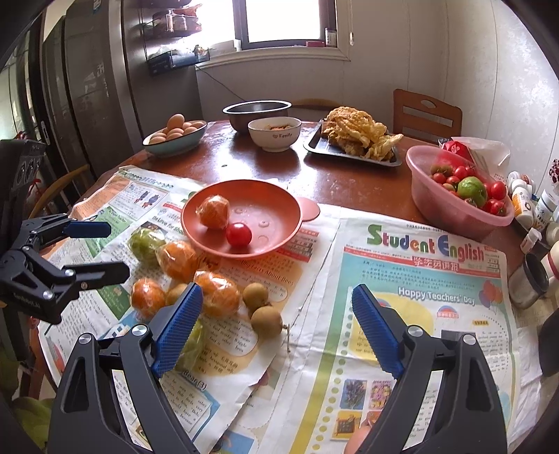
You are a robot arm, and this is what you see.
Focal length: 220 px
> Jaw opening for the tomato at (237, 234)? Measure in cm. Just the number.
2.9
> From the camera's point of view, which is nearer: the tomato at (237, 234) or the white bowl at (272, 140)?
tomato
> What distance is the orange plate at (270, 212) from the camera at? Measure in cm. Just the number.
27.8
